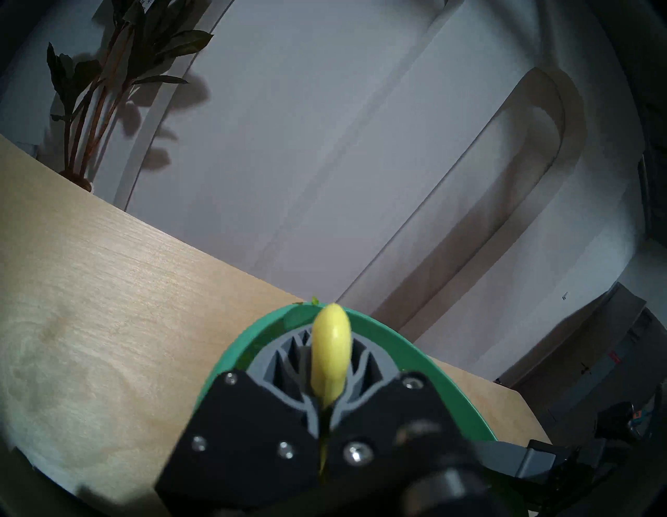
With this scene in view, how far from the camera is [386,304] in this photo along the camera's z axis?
192.0cm

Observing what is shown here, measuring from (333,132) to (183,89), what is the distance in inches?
29.46

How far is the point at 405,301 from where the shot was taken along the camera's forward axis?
1935 millimetres

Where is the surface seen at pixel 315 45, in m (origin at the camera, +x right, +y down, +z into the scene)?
(-0.054, -0.965, 1.045)

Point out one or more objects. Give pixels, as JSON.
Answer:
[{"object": "yellow-green utensil", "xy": [330, 345]}]

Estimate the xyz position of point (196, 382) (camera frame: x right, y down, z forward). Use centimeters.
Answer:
(-9.0, 8.7, 16.2)

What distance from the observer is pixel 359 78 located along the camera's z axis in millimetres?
1141

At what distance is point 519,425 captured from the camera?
1.426 ft

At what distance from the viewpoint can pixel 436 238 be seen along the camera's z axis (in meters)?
1.698

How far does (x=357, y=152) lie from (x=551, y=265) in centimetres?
184.1

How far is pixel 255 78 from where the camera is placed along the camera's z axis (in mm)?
1081

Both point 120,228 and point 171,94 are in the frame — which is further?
point 171,94

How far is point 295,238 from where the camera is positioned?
1325 millimetres

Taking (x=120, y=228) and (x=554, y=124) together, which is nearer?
(x=120, y=228)

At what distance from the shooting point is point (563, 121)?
1404mm

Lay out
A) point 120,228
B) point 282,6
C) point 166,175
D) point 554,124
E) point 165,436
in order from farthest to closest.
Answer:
point 554,124, point 166,175, point 282,6, point 120,228, point 165,436

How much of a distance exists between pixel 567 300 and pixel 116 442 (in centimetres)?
375.9

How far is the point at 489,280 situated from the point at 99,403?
205.3cm
